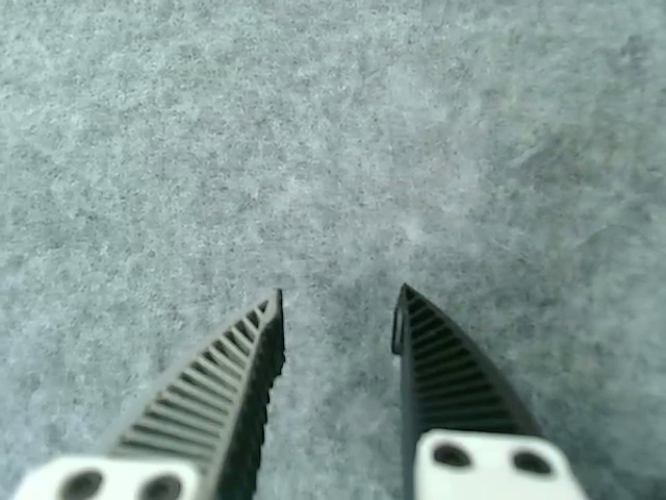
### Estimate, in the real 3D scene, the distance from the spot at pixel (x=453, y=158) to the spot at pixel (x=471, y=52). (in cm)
3.4cm

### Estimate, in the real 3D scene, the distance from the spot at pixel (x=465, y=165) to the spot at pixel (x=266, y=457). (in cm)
9.7cm

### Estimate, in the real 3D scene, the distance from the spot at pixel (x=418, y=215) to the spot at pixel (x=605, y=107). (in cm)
5.9cm

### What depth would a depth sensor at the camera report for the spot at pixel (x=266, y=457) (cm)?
12.6cm

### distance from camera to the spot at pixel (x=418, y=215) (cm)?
13.3cm

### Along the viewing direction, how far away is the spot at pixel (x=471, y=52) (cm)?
14.1cm

